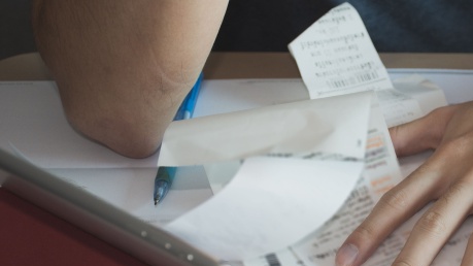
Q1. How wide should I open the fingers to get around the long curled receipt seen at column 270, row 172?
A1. Approximately 9.2cm.

